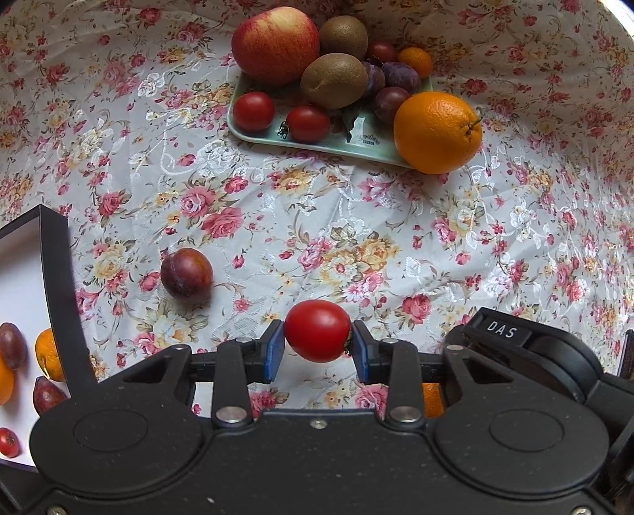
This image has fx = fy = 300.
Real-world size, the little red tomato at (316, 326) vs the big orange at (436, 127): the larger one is the big orange.
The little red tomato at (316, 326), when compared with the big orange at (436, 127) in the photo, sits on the left.
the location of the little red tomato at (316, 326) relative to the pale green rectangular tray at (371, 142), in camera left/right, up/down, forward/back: 46 millimetres left, 131 millimetres down and 104 millimetres back
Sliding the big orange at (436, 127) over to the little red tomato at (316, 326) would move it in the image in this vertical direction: down.
